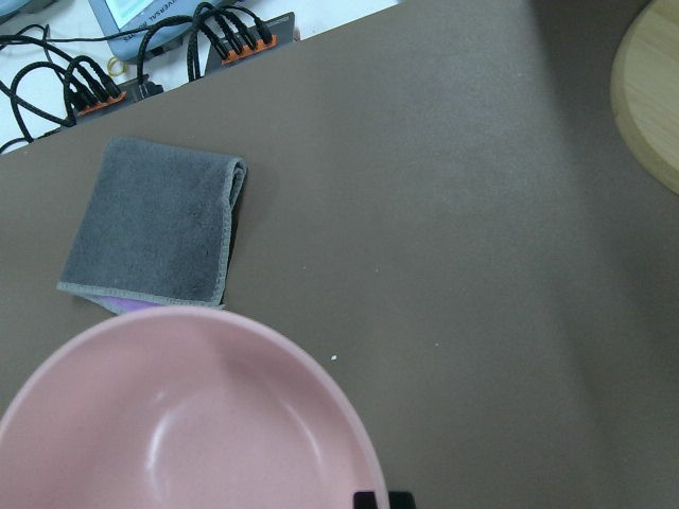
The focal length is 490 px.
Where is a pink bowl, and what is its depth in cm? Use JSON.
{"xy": [171, 407], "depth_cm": 19.5}
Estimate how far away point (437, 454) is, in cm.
26.8
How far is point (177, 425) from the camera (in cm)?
19.4
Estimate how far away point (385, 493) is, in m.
0.149
